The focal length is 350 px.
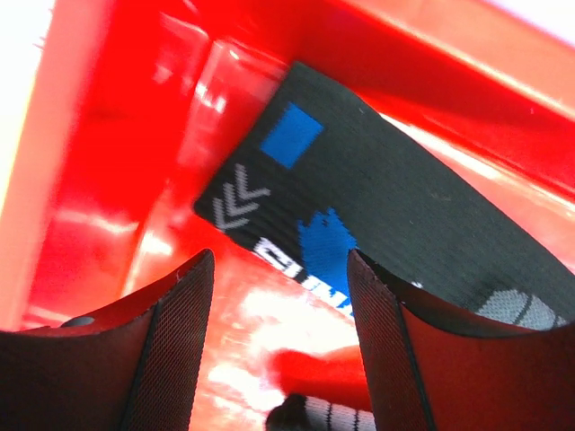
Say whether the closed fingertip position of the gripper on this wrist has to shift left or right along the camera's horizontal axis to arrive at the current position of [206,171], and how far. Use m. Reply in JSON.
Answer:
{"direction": "left", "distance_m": 0.033}

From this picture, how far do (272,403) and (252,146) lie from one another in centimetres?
13.2

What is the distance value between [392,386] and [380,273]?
0.03 m

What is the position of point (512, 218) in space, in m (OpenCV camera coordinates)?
(0.104, 0.002, 0.157)

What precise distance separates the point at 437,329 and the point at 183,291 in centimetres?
7.1

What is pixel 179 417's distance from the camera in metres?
0.10

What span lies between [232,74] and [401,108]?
71 mm

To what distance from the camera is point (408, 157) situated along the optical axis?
14.9 cm

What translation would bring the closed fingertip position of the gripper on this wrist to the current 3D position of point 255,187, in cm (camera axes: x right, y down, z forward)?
(-1.1, -3.2, 0.0)

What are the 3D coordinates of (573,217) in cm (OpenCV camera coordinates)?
(13.2, 0.2, 15.6)

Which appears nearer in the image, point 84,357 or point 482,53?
point 84,357

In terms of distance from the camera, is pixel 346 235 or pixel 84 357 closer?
pixel 84 357

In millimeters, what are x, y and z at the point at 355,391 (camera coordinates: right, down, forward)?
(37, 92, 179)

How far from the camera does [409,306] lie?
0.09 metres

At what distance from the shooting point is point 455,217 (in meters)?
0.15

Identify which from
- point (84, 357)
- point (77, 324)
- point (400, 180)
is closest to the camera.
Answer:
point (84, 357)

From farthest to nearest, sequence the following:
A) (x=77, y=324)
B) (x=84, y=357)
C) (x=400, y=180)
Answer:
(x=400, y=180) → (x=77, y=324) → (x=84, y=357)

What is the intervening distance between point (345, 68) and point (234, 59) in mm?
47

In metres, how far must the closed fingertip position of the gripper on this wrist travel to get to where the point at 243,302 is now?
0.03

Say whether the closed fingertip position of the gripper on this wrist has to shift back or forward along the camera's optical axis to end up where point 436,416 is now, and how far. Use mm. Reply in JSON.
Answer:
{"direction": "back", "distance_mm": 78}

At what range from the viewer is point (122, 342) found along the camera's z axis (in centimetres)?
6.5

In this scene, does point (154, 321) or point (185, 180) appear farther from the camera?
point (185, 180)

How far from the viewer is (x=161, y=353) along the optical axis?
0.09 metres

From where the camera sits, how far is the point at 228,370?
176 mm

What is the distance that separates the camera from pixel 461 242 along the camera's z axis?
156 mm

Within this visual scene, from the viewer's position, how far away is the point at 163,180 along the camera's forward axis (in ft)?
0.50
